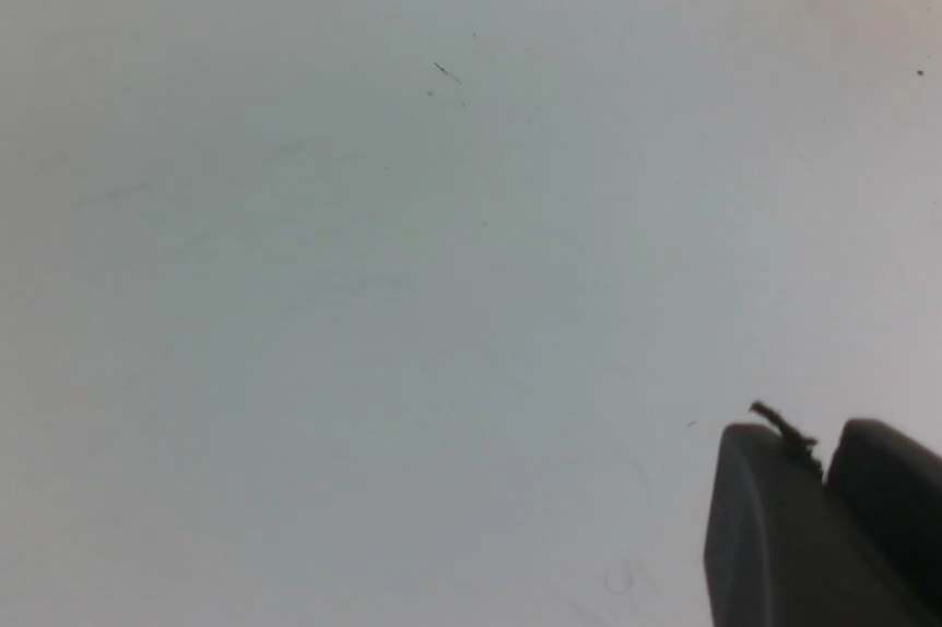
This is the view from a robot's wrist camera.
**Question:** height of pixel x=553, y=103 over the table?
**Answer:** 0 millimetres

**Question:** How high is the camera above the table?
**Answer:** 377 millimetres

